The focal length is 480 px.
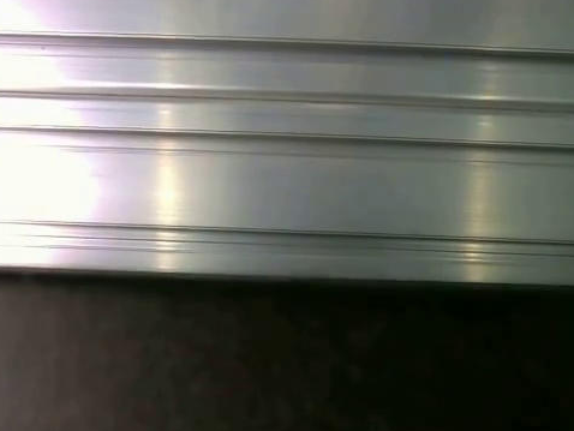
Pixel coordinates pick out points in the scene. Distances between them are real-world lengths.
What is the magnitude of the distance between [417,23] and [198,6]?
3.57 inches

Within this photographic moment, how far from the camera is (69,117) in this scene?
202mm

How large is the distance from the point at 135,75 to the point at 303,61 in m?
0.070

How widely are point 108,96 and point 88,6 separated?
39mm

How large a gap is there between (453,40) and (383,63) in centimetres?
3.0

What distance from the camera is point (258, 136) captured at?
0.657 ft

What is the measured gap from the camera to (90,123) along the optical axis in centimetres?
20.1

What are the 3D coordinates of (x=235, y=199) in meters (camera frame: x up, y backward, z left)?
(0.006, -0.199, 0.021)

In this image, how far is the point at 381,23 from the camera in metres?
0.201

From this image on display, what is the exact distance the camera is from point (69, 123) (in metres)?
0.202

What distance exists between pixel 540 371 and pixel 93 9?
0.228 m

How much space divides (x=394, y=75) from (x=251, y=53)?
60 mm

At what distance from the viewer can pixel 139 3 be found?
205 mm

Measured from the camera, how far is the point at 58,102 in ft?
0.666

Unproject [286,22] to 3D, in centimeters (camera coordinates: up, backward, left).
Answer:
(8.0, -20.3, 0.0)

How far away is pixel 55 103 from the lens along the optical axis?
0.666 ft

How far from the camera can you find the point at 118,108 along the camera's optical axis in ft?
0.664

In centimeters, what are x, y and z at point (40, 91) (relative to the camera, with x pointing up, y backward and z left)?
(5.2, -20.4, 10.4)
